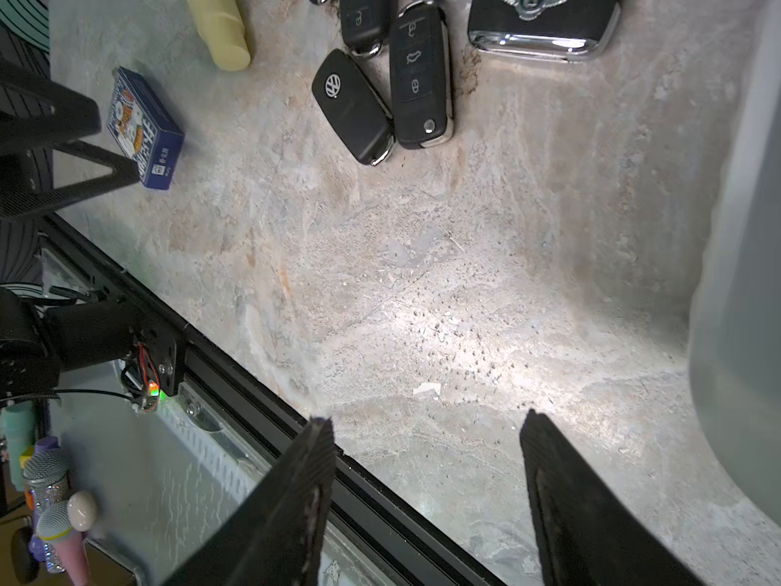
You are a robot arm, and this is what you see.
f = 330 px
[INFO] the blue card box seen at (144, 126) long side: 4 inches.
